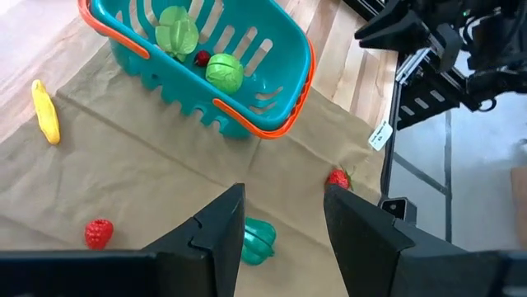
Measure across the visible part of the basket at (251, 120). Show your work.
Actual size: about 22.4 cm
Opposite edges: (124, 69), (314, 69)
Size in pixels = 314 - 124 = 190 px
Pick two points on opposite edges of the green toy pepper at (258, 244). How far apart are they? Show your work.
Actual size: about 4.6 cm
Opposite edges: (256, 265), (261, 221)
Size in pixels = sqrt((261 - 256)^2 + (265 - 221)^2) = 44 px
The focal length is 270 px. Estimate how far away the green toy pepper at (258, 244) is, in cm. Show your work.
Depth = focal length * actual size / size in pixels = 270 * 4.6 / 44 = 28.2 cm
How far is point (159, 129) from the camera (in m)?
0.310
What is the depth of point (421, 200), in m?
1.894
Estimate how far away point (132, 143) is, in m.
0.292
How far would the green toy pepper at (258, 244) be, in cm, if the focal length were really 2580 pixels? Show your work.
Depth = focal length * actual size / size in pixels = 2580 * 4.6 / 44 = 269.7 cm
